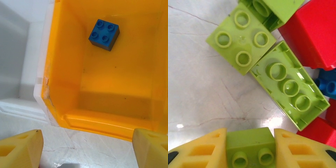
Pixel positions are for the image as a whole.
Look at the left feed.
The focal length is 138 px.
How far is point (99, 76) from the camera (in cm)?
20.1
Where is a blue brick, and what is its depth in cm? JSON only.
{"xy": [104, 34], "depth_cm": 18.5}
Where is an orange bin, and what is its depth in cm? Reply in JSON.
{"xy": [107, 119], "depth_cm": 15.1}
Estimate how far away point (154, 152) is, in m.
0.065
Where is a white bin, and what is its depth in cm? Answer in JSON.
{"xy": [6, 59], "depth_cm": 22.1}
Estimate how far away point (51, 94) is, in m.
0.142
